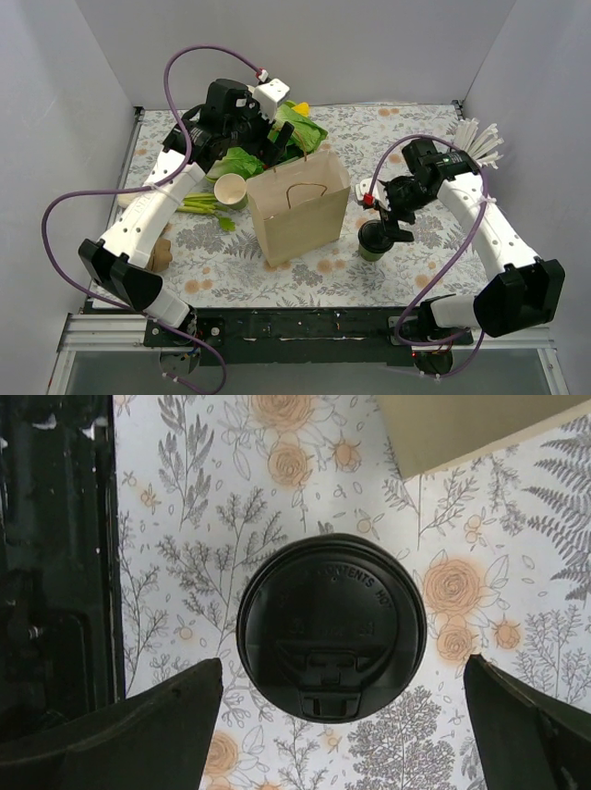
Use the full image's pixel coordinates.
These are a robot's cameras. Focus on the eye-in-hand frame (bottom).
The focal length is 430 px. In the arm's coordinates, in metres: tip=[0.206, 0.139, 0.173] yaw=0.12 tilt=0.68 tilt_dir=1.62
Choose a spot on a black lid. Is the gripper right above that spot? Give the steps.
Black lid: at (330, 626)
Where the gripper would land: (339, 637)
Offset right in the picture ≈ -0.003 m
Offset up in the picture ≈ 0.005 m
Picture right, in the arm's axes = (cos(yaw), sin(yaw)) = (cos(0.12), sin(0.12)) = (0.993, 0.120)
Picture up, in the arm's axes = (-sin(yaw), cos(yaw)) = (-0.120, 0.993)
Move = offset right * picture right + offset up * picture up = -0.003 * (0.993, 0.120) + 0.005 * (-0.120, 0.993) = (-0.004, 0.005) m
Goal = tip + move = (0.206, 0.139) + (-0.004, 0.005) = (0.202, 0.144) m
Distance to move = sqrt((-0.004)^2 + 0.005^2) = 0.006 m
Lined up (within 0.02 m)? 0.006 < 0.02, so yes
